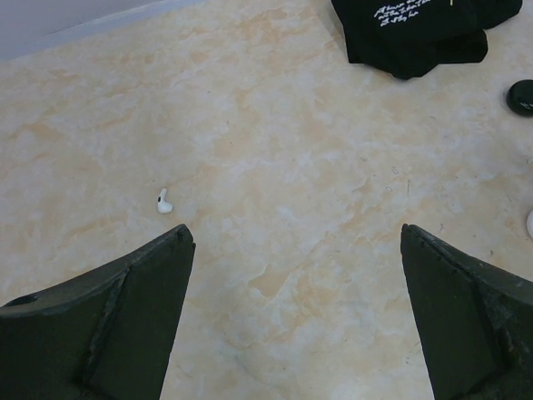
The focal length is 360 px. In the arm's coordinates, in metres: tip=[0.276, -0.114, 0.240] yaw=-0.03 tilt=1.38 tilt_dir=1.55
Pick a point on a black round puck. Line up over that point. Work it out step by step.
Black round puck: pixel (528, 97)
Where the gripper would land: (316, 319)
Error right in the image ≈ 0.260 m
Error up in the image ≈ 0.242 m
Image right, in the arm's axes = (cos(yaw), sin(yaw)) = (cos(-0.03), sin(-0.03)) = (1.000, -0.030)
Image up, in the arm's axes = (-sin(yaw), cos(yaw)) = (0.030, 1.000)
Move = error right × image right + error up × image up = 0.260 × (1.000, -0.030) + 0.242 × (0.030, 1.000) = (0.267, 0.234) m
Target = tip + move = (0.276, -0.114) + (0.267, 0.234) = (0.543, 0.120) m
Distance to move = √(0.267² + 0.234²) = 0.355 m
Lined up before moving (within 0.02 m)? 0.355 ≥ 0.02, so no
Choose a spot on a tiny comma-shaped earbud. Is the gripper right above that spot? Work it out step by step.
Tiny comma-shaped earbud: pixel (164, 203)
Where the gripper would land: (316, 319)
Error right in the image ≈ -0.167 m
Error up in the image ≈ 0.124 m
Image right, in the arm's axes = (cos(yaw), sin(yaw)) = (cos(-0.03), sin(-0.03)) = (1.000, -0.030)
Image up, in the arm's axes = (-sin(yaw), cos(yaw)) = (0.030, 1.000)
Move = error right × image right + error up × image up = -0.167 × (1.000, -0.030) + 0.124 × (0.030, 1.000) = (-0.163, 0.129) m
Target = tip + move = (0.276, -0.114) + (-0.163, 0.129) = (0.113, 0.015) m
Distance to move = √((-0.163)² + 0.129²) = 0.208 m
Lined up (within 0.02 m)? 0.208 ≥ 0.02, so no
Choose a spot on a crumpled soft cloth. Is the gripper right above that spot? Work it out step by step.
Crumpled soft cloth: pixel (427, 25)
Where the gripper would land: (316, 319)
Error right in the image ≈ 0.144 m
Error up in the image ≈ 0.321 m
Image right, in the arm's axes = (cos(yaw), sin(yaw)) = (cos(-0.03), sin(-0.03)) = (1.000, -0.030)
Image up, in the arm's axes = (-sin(yaw), cos(yaw)) = (0.030, 1.000)
Move = error right × image right + error up × image up = 0.144 × (1.000, -0.030) + 0.321 × (0.030, 1.000) = (0.154, 0.317) m
Target = tip + move = (0.276, -0.114) + (0.154, 0.317) = (0.430, 0.203) m
Distance to move = √(0.154² + 0.317²) = 0.352 m
Lined up (within 0.02 m)? 0.352 ≥ 0.02, so no
